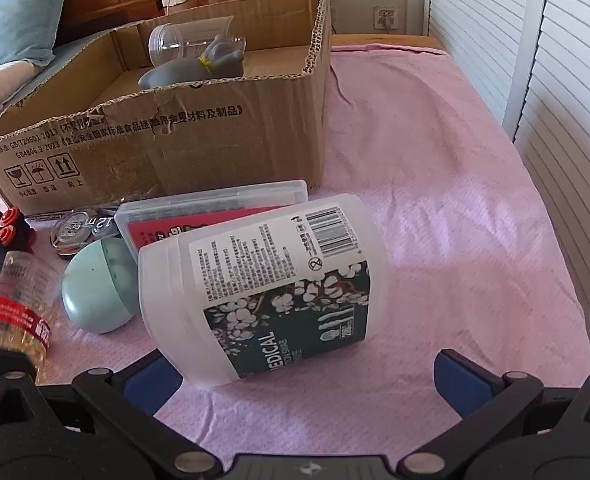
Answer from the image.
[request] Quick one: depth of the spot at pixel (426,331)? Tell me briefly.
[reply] Along the camera's viewing axis, the spot at pixel (426,331) is 17 cm out.
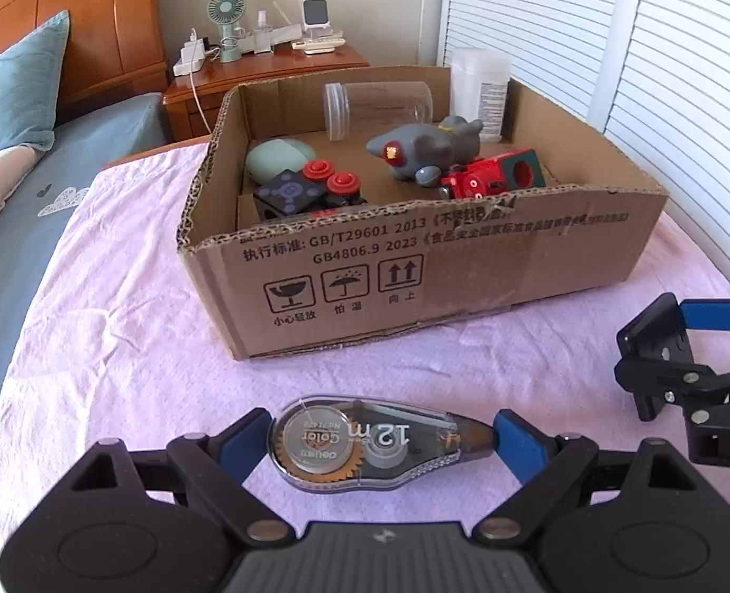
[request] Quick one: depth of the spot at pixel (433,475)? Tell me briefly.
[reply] Along the camera's viewing axis, the spot at pixel (433,475) is 15 cm out.
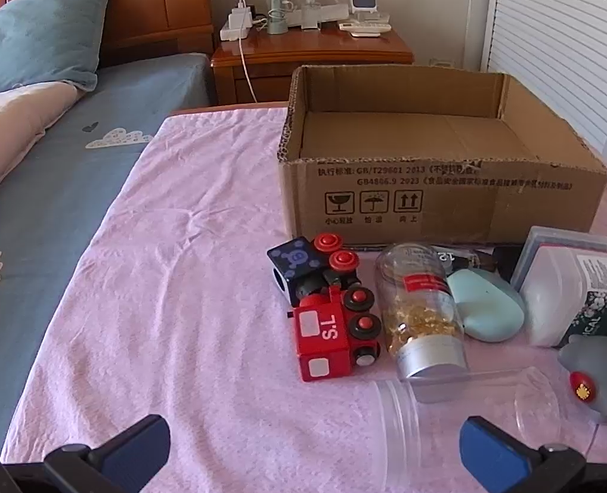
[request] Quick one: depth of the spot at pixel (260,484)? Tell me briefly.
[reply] Along the camera's viewing axis, the spot at pixel (260,484) is 20 cm out.
